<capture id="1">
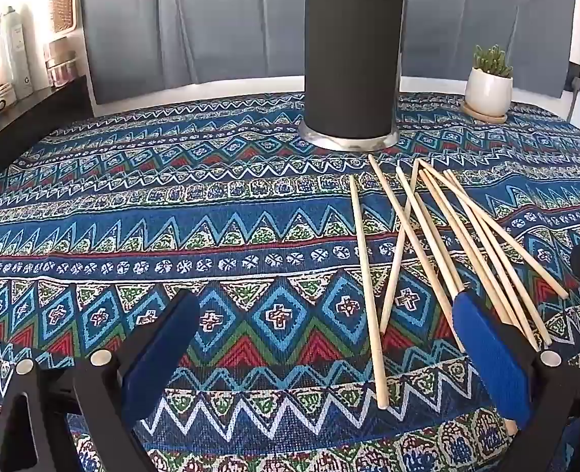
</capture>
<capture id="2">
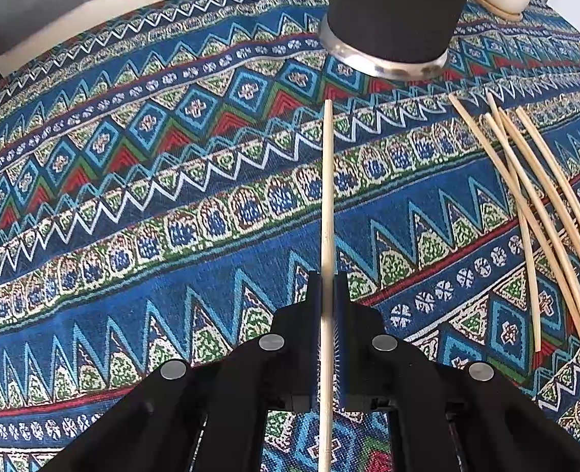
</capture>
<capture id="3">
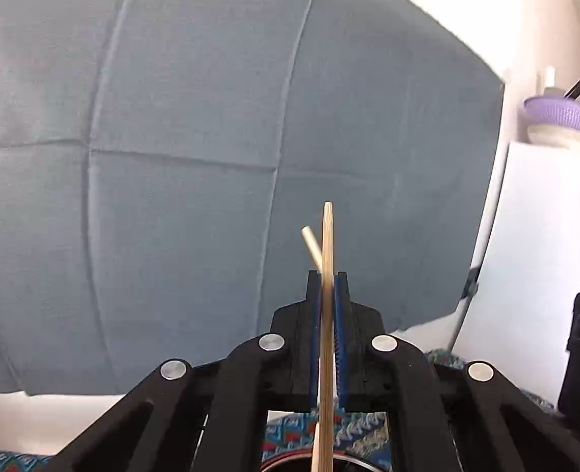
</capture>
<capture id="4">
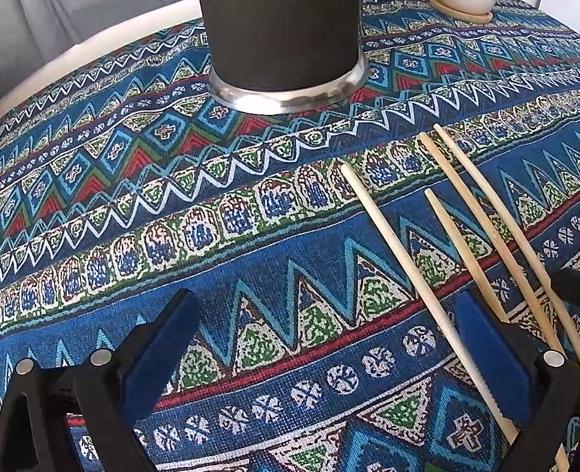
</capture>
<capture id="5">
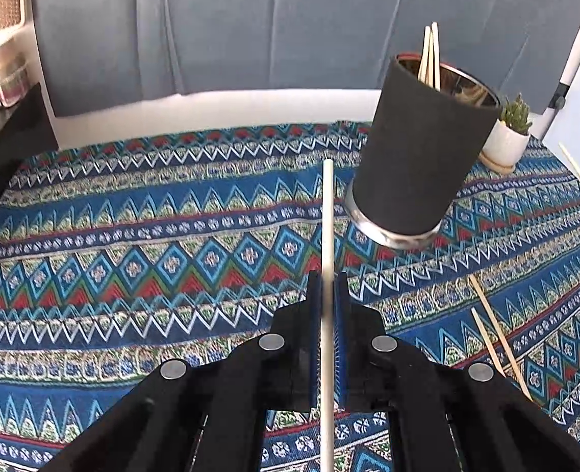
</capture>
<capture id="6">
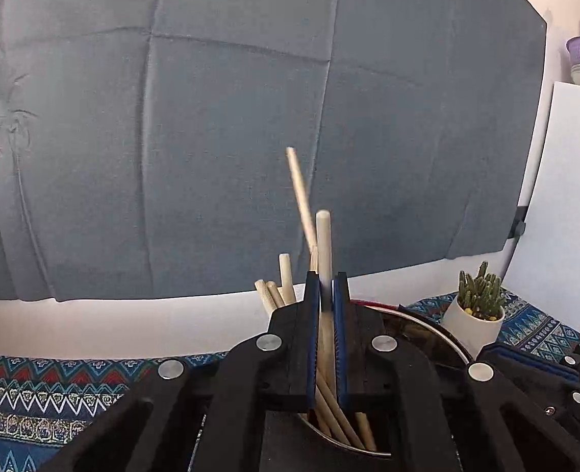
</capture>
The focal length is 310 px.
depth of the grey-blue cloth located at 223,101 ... 30.7 cm
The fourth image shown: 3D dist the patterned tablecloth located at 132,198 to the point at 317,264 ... 10.6 cm
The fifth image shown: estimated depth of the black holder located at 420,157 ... 23.3 cm
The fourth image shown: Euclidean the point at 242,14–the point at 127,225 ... 12.5 cm
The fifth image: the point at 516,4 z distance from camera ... 37.4 cm
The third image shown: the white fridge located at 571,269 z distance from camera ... 53.6 cm
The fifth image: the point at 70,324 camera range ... 21.5 cm
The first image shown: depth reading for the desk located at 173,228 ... 22.4 cm
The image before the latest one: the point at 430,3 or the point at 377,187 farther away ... The point at 430,3
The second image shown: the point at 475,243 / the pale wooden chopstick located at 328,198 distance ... 9.1 cm
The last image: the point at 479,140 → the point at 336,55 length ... 34.0 cm
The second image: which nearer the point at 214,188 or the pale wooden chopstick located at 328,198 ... The pale wooden chopstick located at 328,198
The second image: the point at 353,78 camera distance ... 20.2 cm
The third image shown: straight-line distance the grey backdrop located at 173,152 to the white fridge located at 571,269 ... 85.4 cm
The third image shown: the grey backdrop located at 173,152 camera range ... 28.8 cm
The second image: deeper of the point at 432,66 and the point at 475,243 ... The point at 432,66
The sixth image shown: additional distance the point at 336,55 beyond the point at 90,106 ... 7.4 cm
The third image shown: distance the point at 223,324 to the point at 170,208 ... 16.4 cm
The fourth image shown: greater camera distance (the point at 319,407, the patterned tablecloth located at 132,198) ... The patterned tablecloth located at 132,198
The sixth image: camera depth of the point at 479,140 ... 48.5 cm
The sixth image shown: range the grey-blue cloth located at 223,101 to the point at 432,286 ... 54.2 cm
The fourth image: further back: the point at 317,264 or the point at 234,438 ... The point at 317,264
